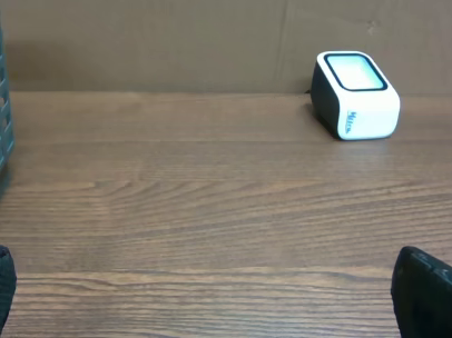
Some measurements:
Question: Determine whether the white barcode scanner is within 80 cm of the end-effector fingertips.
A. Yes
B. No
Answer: A

